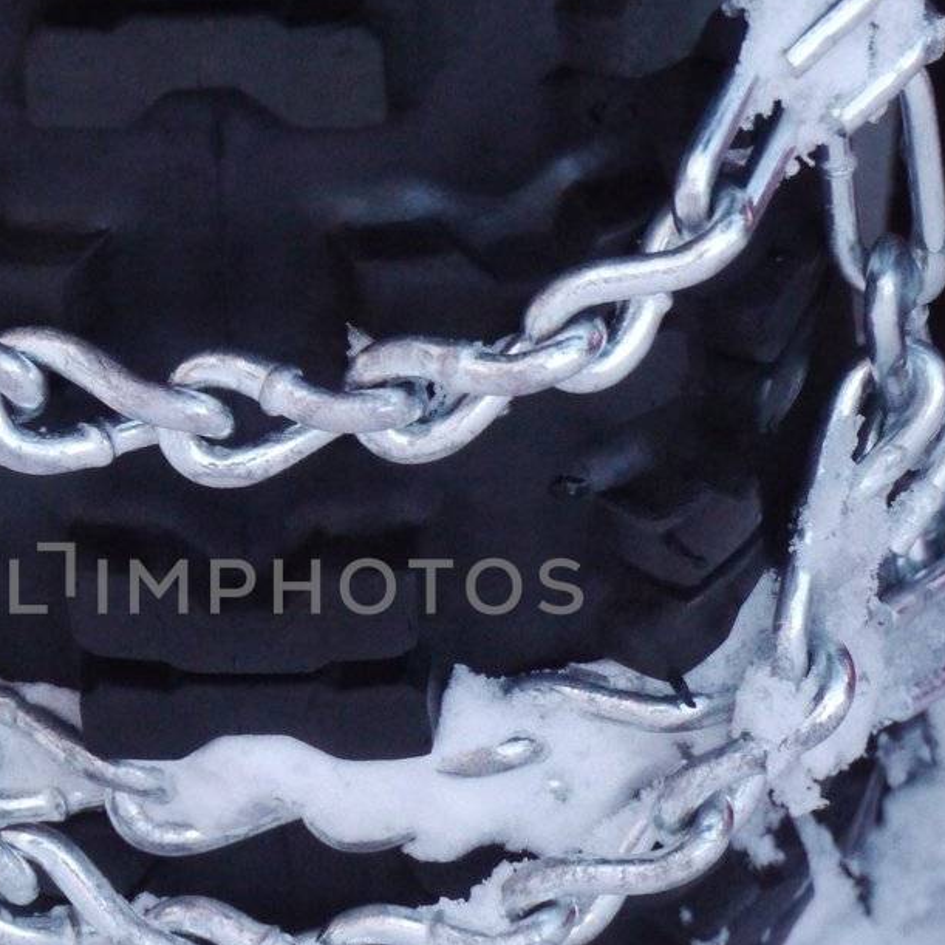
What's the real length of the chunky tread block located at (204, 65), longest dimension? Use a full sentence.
The object referred to as the chunky tread block located at (204, 65) is roughly 0.042 meters long.
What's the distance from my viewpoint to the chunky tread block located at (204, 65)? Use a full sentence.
The camera sees the chunky tread block located at (204, 65) at a depth of 0.501 meters.
